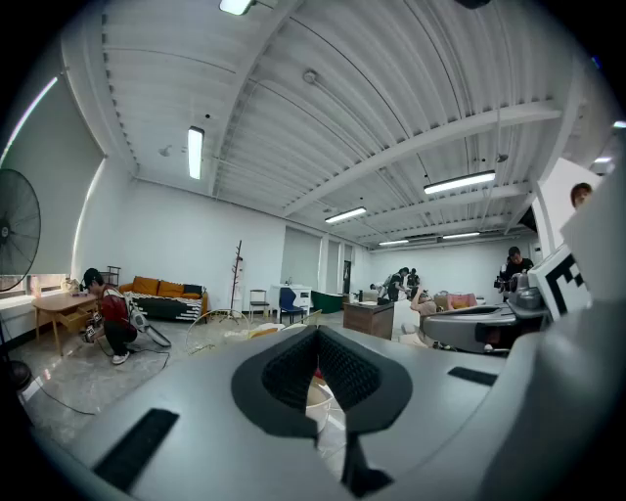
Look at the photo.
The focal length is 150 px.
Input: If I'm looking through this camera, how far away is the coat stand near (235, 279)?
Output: 2.755 m
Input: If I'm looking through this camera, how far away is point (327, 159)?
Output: 2.086 m
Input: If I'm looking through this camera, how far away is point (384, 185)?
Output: 2.520 m
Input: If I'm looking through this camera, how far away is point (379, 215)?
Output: 3.729 m
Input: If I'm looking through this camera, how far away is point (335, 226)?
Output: 4.888 m
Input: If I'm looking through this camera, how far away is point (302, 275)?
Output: 4.510 m
